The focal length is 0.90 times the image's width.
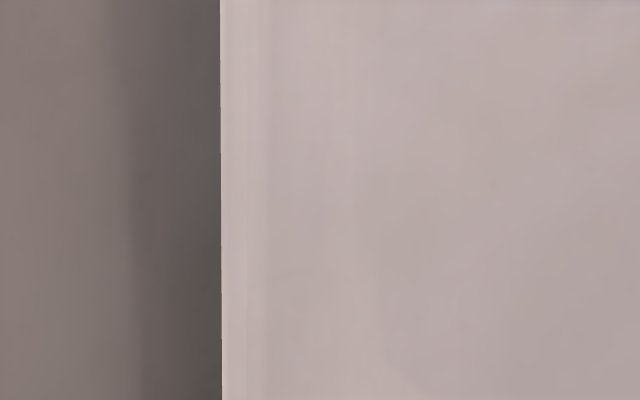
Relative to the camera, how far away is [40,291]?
1.495 feet

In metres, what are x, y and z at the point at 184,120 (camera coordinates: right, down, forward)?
(-0.129, -0.075, 0.553)

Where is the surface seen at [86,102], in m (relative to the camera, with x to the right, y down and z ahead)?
(-0.187, -0.078, 0.466)

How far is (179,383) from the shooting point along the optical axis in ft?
1.952

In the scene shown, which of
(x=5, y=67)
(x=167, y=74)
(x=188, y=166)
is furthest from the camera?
(x=188, y=166)

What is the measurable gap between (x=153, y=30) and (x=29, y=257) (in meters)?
0.217

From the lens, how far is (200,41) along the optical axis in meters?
0.556

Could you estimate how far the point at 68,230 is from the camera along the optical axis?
0.469 metres

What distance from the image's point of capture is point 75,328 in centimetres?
48.6

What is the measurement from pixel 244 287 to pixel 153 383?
222 mm

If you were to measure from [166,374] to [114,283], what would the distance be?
12.3cm

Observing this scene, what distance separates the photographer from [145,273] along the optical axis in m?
0.539

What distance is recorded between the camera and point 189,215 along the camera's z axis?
57.5 centimetres

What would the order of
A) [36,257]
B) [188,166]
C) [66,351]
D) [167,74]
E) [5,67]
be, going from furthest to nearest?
1. [188,166]
2. [167,74]
3. [66,351]
4. [36,257]
5. [5,67]

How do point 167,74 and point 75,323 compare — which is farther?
point 167,74

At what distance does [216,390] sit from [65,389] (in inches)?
7.59

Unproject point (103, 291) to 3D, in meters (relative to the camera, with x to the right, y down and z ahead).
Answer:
(-0.187, 0.079, 0.504)

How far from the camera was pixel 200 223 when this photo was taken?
0.589 metres

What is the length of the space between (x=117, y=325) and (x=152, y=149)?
161 millimetres

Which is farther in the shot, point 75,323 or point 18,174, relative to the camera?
point 75,323

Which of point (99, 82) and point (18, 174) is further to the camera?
point (99, 82)

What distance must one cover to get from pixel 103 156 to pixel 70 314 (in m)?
0.133

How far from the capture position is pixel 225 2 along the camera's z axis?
1.258 ft
